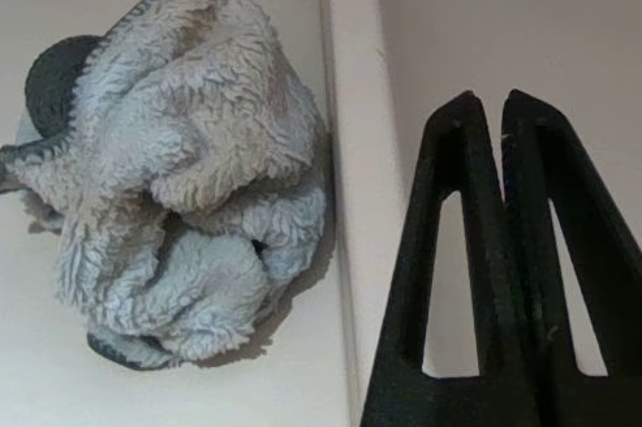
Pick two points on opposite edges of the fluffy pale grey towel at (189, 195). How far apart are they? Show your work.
Physical size ≈ 8.7 cm
Endpoints: (82, 49), (271, 306)
Size in the image = √((271 - 82)² + (306 - 49)²) = 319 px
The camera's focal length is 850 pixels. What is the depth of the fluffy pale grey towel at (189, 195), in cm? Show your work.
Depth = focal length × physical size / size in the image = 850 × 8.7 / 319 = 23.2 cm
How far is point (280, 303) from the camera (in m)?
0.26
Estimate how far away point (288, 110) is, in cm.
23.9
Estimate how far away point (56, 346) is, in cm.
25.6
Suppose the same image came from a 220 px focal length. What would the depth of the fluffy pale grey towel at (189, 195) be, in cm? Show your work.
Depth = focal length × physical size / size in the image = 220 × 8.7 / 319 = 6.0 cm
